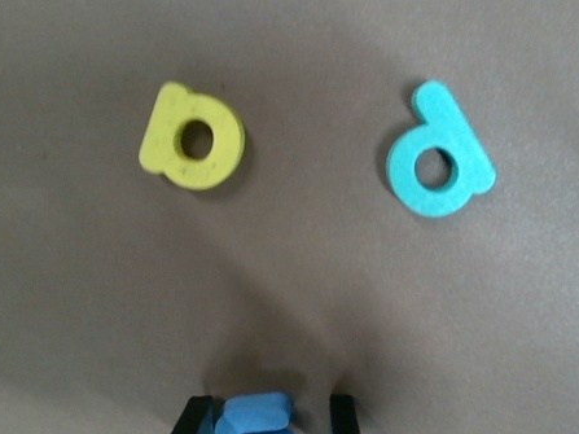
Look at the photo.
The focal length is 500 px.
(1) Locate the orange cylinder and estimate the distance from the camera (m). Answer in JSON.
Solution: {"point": null, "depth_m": null}
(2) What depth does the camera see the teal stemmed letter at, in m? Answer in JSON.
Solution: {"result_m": 0.134}
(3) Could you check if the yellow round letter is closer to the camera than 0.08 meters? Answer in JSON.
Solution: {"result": false}
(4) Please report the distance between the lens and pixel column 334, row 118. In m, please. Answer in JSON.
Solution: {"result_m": 0.134}
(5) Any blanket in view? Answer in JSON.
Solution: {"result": false}
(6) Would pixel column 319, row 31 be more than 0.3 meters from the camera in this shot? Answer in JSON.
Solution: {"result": false}
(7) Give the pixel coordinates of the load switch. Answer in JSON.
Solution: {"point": null}
